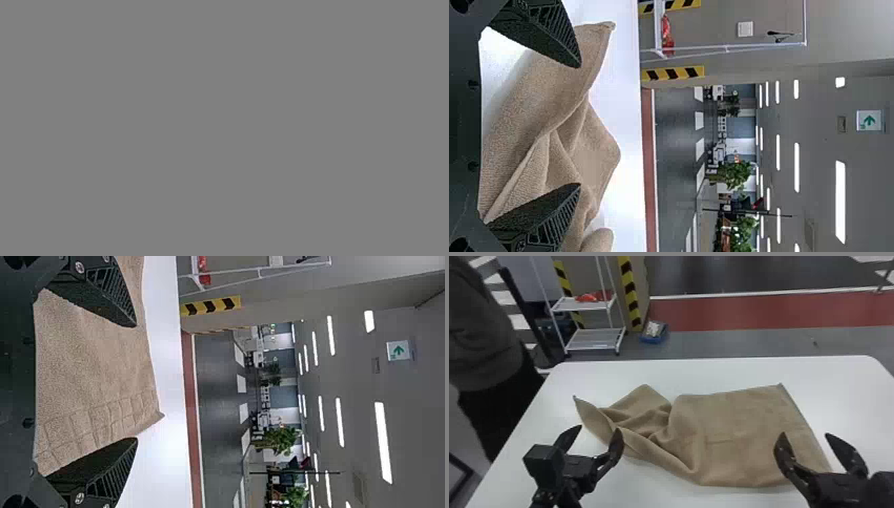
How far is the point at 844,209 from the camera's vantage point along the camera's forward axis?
3.43 m

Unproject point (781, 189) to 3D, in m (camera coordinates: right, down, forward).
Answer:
(3.503, 2.061, 7.228)

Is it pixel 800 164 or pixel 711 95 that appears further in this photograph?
pixel 711 95

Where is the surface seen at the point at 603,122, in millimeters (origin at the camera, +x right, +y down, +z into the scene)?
(-126, -5, 422)

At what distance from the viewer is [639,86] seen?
575mm

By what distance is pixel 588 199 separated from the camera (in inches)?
13.89

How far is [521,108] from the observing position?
0.812ft

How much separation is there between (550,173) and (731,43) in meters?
1.98

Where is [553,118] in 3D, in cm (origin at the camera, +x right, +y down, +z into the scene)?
(-13.5, -0.8, 25.9)

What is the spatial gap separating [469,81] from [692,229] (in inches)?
246.18

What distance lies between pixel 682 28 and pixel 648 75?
1.721 ft

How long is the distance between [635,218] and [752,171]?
769.6cm

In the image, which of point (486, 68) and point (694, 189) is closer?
point (486, 68)

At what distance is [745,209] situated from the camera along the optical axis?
20.534 feet

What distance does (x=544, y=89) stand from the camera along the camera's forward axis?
0.884 ft

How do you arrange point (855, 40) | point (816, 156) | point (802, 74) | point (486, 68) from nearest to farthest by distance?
point (486, 68)
point (855, 40)
point (802, 74)
point (816, 156)

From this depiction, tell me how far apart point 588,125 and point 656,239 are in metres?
3.17

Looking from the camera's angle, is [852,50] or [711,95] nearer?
[852,50]

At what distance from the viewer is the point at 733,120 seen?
7.73 m

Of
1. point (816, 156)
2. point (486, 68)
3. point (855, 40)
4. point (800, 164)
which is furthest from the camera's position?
point (800, 164)

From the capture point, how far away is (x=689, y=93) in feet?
19.01

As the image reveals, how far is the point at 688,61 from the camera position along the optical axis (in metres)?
2.08

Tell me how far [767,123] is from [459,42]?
25.919 ft
